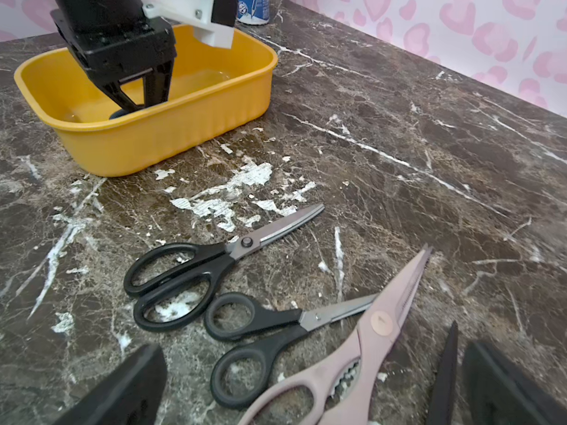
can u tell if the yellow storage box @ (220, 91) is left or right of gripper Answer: Left.
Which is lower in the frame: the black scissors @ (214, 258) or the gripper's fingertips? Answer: In the frame, the gripper's fingertips appear lower than the black scissors @ (214, 258).
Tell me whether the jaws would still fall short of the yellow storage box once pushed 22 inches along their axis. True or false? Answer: False.
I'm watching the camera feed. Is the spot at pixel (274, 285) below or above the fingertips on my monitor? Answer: In the photo, the spot at pixel (274, 285) is above the fingertips.
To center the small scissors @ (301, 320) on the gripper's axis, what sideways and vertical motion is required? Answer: The alignment correction needed for the small scissors @ (301, 320) in the end effector's frame is 0.3 inches left and 3.6 inches down.
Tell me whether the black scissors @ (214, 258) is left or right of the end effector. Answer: Left.
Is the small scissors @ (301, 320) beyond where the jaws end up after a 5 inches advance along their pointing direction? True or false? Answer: False.
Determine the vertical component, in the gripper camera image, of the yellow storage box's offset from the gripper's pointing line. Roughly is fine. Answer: Up 1 inch.
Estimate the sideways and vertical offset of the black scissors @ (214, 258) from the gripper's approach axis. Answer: The gripper should go 3.0 inches left and 2.8 inches down.
